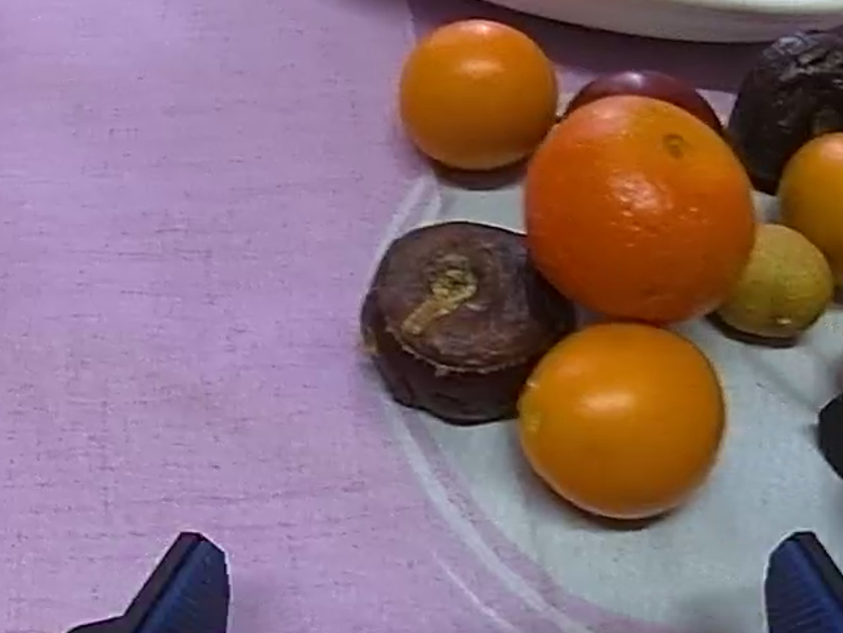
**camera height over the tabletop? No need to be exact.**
5 in

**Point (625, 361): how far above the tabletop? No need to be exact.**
1 in

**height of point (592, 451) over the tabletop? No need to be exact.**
1 in

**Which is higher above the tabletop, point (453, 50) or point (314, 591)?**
point (453, 50)

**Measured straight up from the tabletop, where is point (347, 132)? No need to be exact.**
0 in

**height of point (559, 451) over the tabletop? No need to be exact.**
1 in

